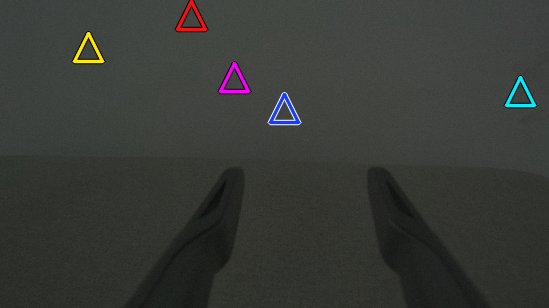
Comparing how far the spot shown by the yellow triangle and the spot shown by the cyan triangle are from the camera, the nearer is the spot shown by the cyan triangle.
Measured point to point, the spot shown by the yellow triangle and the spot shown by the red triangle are 241 mm apart.
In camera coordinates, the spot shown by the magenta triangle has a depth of 628 mm.
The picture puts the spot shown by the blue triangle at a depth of 635 mm.
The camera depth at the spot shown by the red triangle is 590 mm.
